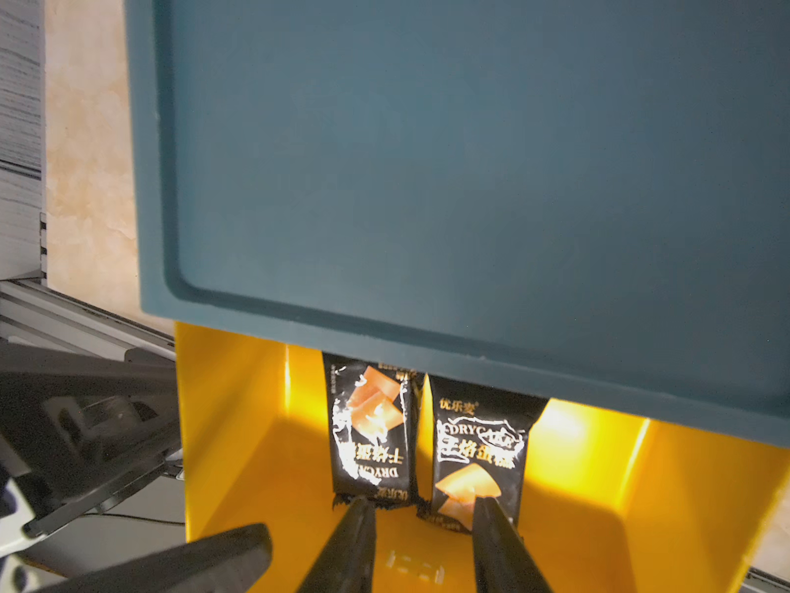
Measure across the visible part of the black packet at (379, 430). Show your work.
Actual span ≈ 4.2 cm
Endpoints: (330, 429), (416, 432)
Apparent span = √((416 - 330)² + (432 - 429)²) = 86 px
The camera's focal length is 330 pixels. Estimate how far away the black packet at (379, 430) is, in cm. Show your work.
Distance = focal length × actual span / apparent span = 330 × 4.2 / 86 = 16.1 cm
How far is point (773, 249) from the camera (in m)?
0.07
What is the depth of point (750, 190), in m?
0.07
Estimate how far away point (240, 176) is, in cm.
9.0
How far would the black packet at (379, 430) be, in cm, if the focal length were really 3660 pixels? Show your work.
Distance = focal length × actual span / apparent span = 3660 × 4.2 / 86 = 178.7 cm
